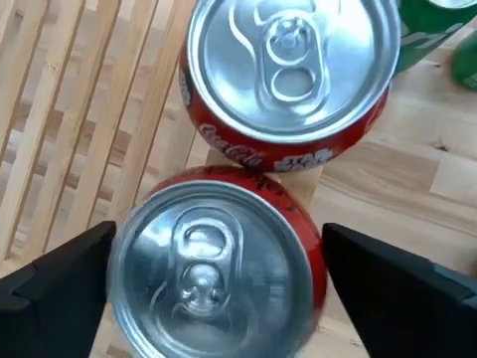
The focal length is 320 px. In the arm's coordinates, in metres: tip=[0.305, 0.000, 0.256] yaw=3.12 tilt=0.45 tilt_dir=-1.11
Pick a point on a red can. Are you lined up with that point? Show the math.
Red can: at (211, 268)
Where the gripper would land: (228, 233)
Offset right in the picture ~ -0.001 m
Offset up in the picture ~ -0.006 m
Picture right, in the arm's axes = (cos(yaw), sin(yaw)) = (cos(3.12), sin(3.12)) = (-1.000, 0.022)
Picture up, in the arm's axes = (-sin(yaw), cos(yaw)) = (-0.022, -1.000)
Move = offset right * picture right + offset up * picture up = -0.001 * (-1.000, 0.022) + (-0.006) * (-0.022, -1.000) = (0.001, 0.006) m
Target = tip + move = (0.305, 0.000) + (0.001, 0.006) = (0.306, 0.006) m
Length of the move = sqrt(0.001**2 + 0.006**2) = 0.006 m
Lined up (within 0.02 m)? 0.006 < 0.02, so yes
